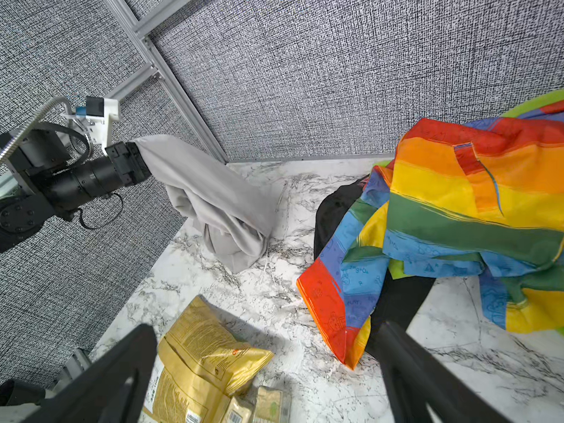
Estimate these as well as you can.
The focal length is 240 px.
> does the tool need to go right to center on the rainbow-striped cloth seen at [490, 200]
Yes
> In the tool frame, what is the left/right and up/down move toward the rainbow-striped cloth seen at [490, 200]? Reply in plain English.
In the end effector's frame, pointing the fingers straight at the rainbow-striped cloth seen at [490, 200] calls for a shift of 30.2 cm right and 5.2 cm down.
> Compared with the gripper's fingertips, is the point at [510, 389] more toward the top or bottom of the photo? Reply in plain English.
The point at [510, 389] is nearer the bottom of the photo than the gripper's fingertips.
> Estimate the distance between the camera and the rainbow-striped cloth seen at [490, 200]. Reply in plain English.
The range from the camera to the rainbow-striped cloth seen at [490, 200] is 31.7 cm.
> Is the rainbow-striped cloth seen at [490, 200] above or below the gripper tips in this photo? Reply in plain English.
The rainbow-striped cloth seen at [490, 200] appears above the gripper tips in the photo.
